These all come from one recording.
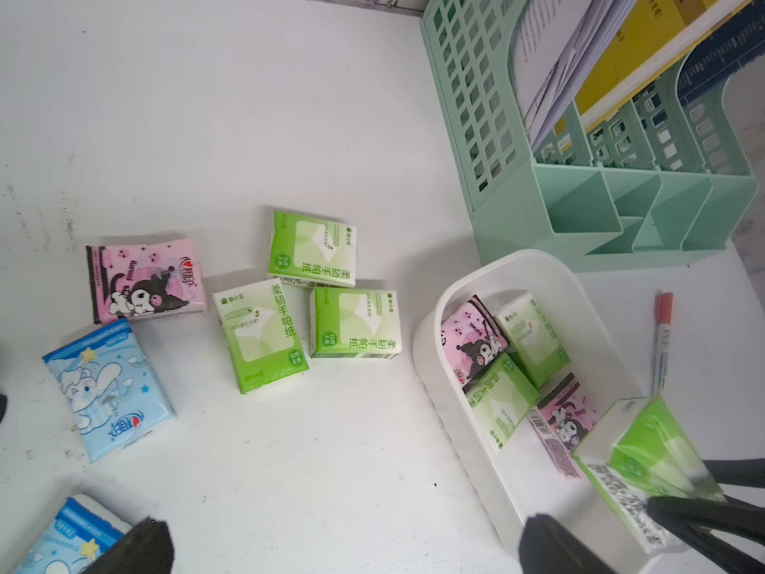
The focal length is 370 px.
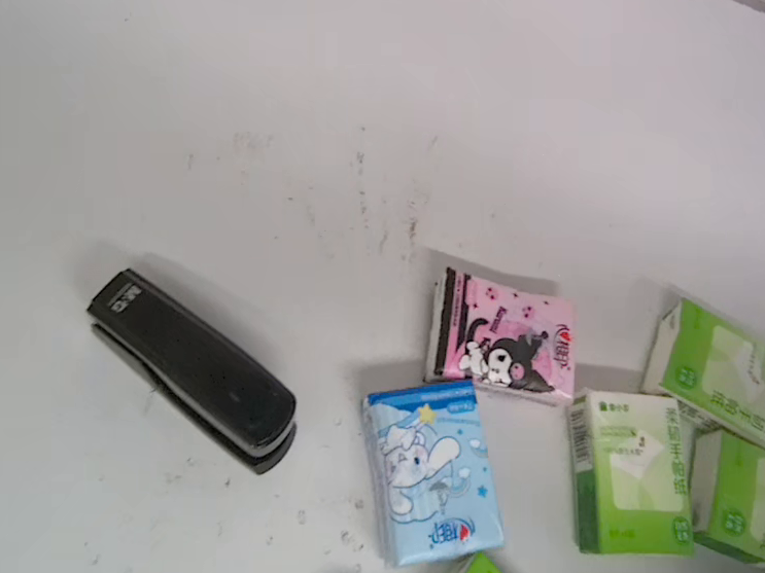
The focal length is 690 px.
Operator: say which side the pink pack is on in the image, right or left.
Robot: Right
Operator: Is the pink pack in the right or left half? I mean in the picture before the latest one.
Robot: Left
